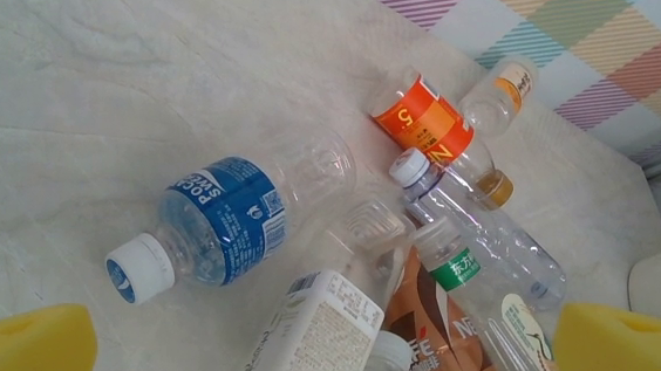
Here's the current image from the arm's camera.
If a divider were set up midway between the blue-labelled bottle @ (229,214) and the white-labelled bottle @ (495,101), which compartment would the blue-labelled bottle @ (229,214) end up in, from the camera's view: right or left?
left
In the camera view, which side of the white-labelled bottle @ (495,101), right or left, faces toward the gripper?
left
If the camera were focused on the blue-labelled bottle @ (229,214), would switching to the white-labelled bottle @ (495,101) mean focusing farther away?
yes
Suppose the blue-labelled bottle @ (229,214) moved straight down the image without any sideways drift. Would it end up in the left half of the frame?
yes
